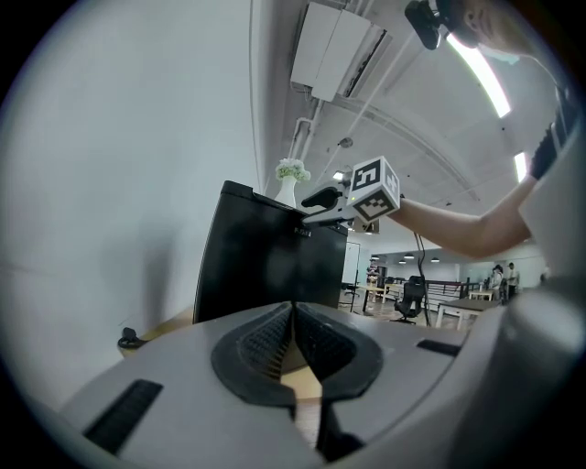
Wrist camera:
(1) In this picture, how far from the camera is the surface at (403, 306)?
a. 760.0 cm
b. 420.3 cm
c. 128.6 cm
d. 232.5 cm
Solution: d
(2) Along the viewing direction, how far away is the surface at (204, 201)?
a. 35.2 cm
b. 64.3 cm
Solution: b
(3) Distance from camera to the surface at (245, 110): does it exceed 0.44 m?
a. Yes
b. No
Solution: a
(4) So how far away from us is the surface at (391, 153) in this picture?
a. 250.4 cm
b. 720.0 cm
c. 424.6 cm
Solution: a
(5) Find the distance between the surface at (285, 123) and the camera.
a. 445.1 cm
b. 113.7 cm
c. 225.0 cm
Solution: c
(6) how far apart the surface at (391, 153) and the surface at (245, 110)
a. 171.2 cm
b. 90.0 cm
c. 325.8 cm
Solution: c
